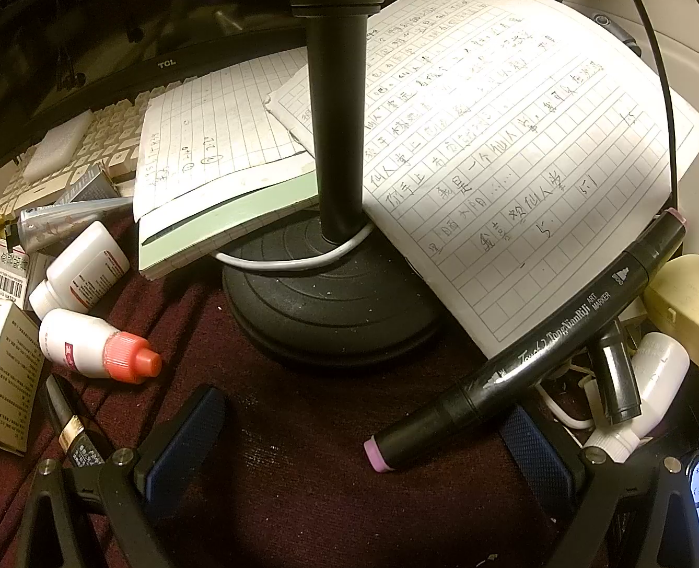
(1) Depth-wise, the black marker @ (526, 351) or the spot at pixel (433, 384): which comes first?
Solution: the black marker @ (526, 351)
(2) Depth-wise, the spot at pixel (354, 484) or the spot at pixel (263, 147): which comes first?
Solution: the spot at pixel (354, 484)
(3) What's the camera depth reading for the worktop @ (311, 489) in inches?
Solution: 3.5 in
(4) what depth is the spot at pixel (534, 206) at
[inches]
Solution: 4.0 in
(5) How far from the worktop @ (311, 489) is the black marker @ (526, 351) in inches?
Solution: 3.2 in
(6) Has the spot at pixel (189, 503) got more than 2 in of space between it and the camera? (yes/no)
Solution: yes
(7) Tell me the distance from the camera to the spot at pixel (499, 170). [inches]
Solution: 4.2 in
